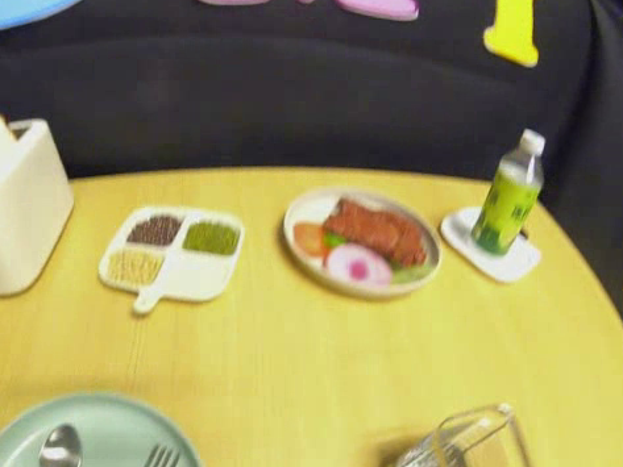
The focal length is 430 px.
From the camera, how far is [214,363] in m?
0.383

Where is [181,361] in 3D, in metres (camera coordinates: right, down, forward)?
(-0.122, 0.140, 0.381)

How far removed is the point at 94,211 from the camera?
23.38 inches

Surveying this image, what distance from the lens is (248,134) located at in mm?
673

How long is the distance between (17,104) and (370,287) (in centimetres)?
56.5

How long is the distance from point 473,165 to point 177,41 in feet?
1.876

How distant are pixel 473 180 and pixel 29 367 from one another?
0.809 metres

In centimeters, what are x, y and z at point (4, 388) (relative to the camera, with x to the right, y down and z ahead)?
(-29.6, 16.8, 31.7)

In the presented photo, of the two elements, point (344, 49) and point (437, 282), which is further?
point (344, 49)

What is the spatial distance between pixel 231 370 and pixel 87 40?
1.718 feet

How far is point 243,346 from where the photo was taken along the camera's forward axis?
1.334 ft

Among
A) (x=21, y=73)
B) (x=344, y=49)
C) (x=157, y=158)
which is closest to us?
(x=21, y=73)

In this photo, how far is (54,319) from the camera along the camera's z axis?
406mm

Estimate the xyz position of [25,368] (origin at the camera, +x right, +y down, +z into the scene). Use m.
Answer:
(-0.284, 0.150, 0.343)

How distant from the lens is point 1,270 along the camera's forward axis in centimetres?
39.5

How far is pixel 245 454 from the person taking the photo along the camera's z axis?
12.14 inches

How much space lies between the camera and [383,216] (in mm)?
590

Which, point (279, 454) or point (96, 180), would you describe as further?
point (96, 180)

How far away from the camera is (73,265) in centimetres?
48.5

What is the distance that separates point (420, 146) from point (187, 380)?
61.0cm

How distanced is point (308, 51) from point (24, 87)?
41.1 cm

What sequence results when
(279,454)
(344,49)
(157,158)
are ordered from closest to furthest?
(279,454), (344,49), (157,158)

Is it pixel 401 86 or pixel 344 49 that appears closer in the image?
pixel 344 49
